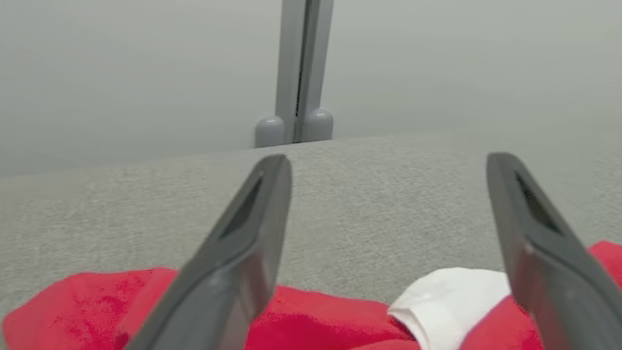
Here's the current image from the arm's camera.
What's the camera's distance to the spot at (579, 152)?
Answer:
16 in from the camera.
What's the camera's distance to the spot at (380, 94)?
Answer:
28 in from the camera.
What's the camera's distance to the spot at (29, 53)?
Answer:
21 in from the camera.
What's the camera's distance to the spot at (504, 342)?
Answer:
6 in from the camera.
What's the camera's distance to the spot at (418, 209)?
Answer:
12 in from the camera.
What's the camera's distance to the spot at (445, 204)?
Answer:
13 in from the camera.
